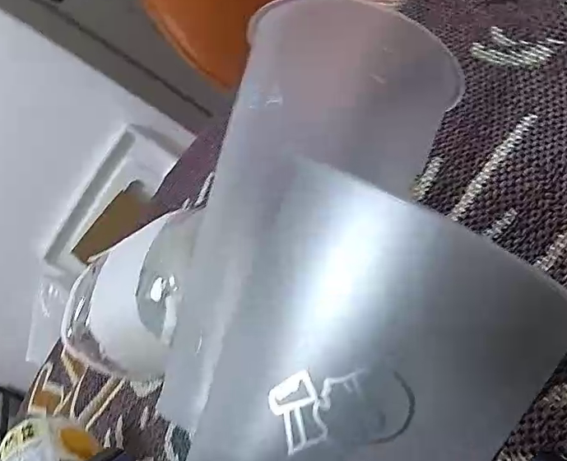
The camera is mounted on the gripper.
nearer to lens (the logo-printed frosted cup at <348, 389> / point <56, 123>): logo-printed frosted cup at <348, 389>
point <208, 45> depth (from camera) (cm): 57.8
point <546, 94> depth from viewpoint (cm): 20.0
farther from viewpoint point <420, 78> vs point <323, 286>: point <420, 78>
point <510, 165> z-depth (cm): 19.5
